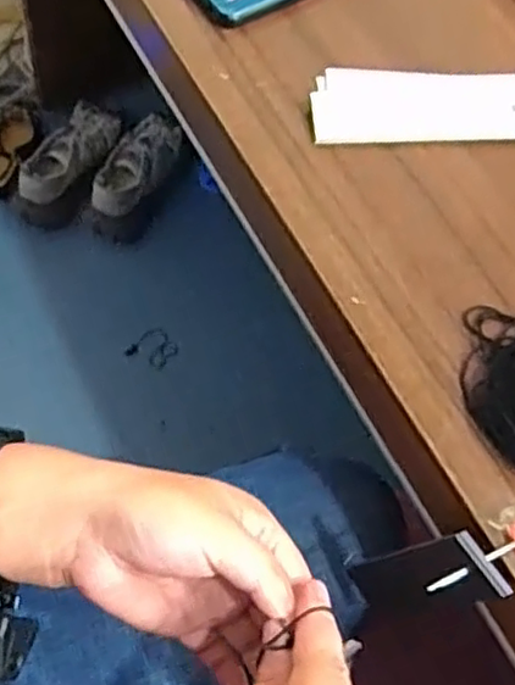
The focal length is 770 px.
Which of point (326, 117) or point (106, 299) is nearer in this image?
point (326, 117)

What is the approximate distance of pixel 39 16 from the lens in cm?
144.4

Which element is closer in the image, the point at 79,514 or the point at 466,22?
the point at 79,514

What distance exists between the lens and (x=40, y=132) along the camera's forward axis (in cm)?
134.3

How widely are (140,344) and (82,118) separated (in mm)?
438

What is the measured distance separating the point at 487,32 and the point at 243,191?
0.667 ft

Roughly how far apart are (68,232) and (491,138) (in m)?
0.939

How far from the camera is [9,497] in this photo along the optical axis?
326mm

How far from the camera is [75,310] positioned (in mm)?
1234

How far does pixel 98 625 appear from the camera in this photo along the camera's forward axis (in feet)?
1.432

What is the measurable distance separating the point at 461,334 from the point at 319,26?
0.225 metres

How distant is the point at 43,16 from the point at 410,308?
128.1 centimetres

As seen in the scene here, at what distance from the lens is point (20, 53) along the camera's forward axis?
1422 millimetres

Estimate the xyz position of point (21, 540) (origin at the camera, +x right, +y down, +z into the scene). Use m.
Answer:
(-0.104, 0.087, 0.325)

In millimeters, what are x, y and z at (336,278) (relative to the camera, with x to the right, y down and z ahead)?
(39, -32, 413)

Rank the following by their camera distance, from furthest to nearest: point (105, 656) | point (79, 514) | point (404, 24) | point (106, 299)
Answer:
point (106, 299), point (404, 24), point (105, 656), point (79, 514)

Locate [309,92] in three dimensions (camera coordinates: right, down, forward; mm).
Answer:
(28, -145, 473)

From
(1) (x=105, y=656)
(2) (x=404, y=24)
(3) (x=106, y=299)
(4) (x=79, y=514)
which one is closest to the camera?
(4) (x=79, y=514)

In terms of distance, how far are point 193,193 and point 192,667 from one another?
0.955m

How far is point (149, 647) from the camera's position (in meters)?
0.441

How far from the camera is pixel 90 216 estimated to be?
129.6 centimetres

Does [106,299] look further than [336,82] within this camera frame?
Yes

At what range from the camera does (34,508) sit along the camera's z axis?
325mm
